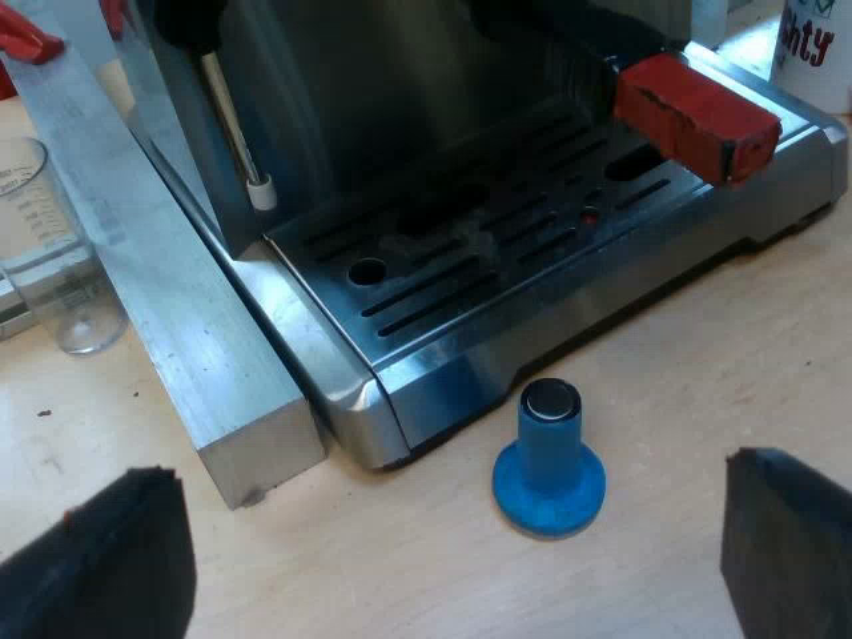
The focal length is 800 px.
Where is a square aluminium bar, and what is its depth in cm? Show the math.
Location: (173, 320)
Endpoints: (102, 265), (188, 220)
Apparent size = √((188 − 102)² + (265 − 220)²) = 97 px
Actual size ≈ 5.1 cm
Distance = focal length × actual size ÷ apparent size = 800 × 5.1 ÷ 97 = 42.1 cm
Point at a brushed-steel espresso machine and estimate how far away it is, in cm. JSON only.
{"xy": [333, 80], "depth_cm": 39.0}
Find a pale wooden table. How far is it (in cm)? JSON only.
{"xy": [666, 386], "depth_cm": 40.4}
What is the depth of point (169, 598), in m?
0.112
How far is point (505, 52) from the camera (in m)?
0.438
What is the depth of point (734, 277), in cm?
44.8
